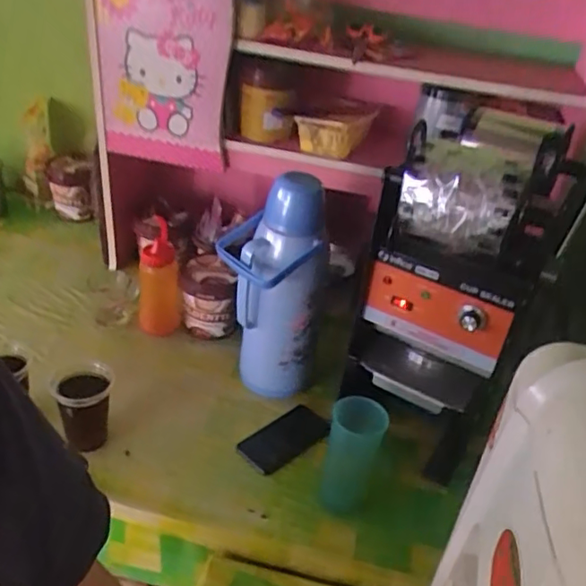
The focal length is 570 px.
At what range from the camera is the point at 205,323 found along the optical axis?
1.139 meters

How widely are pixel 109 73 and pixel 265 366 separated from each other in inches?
23.93

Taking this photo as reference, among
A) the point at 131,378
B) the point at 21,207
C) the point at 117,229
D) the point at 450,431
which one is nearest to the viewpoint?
the point at 450,431

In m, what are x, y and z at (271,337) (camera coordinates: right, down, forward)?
(-0.036, 0.075, 0.967)

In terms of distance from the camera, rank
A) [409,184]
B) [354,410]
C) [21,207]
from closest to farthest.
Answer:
[409,184] < [354,410] < [21,207]

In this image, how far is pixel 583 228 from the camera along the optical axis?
4.249 feet

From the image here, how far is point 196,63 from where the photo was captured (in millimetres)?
1014

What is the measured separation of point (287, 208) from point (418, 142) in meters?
0.266

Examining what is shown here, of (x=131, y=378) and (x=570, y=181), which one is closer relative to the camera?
(x=570, y=181)

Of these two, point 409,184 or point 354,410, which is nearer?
point 409,184

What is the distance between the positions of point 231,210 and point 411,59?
1.638 ft

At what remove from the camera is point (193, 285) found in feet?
3.556

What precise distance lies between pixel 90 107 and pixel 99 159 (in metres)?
0.267

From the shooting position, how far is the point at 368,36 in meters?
1.051

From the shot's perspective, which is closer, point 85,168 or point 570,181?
point 570,181

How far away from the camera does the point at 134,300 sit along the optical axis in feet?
3.843

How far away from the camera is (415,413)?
3.111 ft

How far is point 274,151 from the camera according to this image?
3.568 feet

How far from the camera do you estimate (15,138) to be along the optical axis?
4.815 feet

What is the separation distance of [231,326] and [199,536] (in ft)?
1.386

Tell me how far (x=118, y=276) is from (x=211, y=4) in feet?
1.837

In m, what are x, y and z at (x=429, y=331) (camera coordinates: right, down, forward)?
(0.196, 0.055, 0.819)

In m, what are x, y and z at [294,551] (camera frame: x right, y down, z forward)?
(0.002, 0.357, 0.789)
